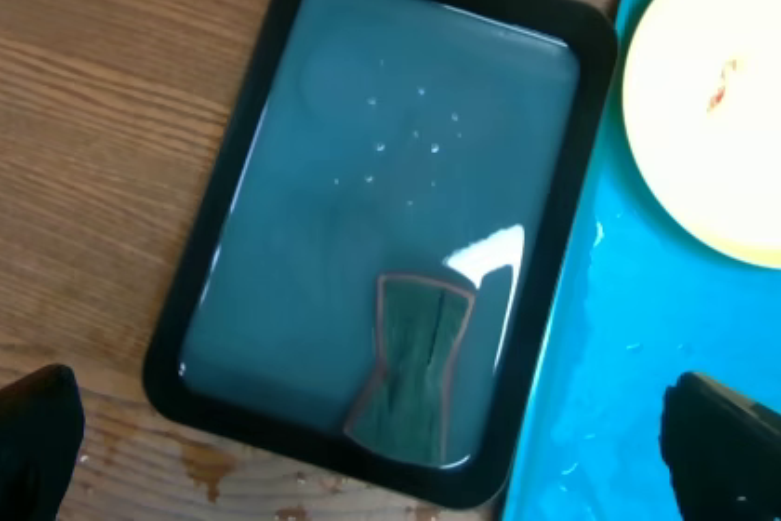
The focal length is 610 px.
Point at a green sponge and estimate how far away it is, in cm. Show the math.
Position in the image: (419, 363)
Endpoints: (390, 459), (425, 278)
Apparent span = sqrt((425 - 390)**2 + (459 - 278)**2) = 184 px
Actual span ~ 9.8 cm
Depth = focal length * actual span / apparent span = 610 * 9.8 / 184 = 32.5 cm
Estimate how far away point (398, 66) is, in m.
0.355
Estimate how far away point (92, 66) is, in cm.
35.5
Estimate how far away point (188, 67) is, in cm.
35.7
